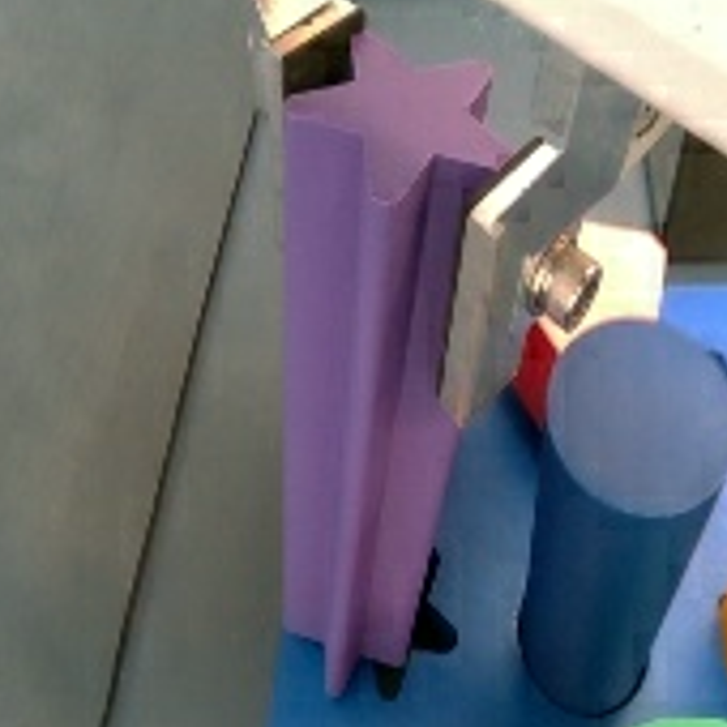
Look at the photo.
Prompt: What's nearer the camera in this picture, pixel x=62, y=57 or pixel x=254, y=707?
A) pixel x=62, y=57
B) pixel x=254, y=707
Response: B)

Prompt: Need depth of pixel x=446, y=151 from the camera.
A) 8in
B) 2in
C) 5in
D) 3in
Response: C)

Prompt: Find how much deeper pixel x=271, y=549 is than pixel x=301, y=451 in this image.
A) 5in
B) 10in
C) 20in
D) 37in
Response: A)

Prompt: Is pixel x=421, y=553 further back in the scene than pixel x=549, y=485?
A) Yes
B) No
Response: A)

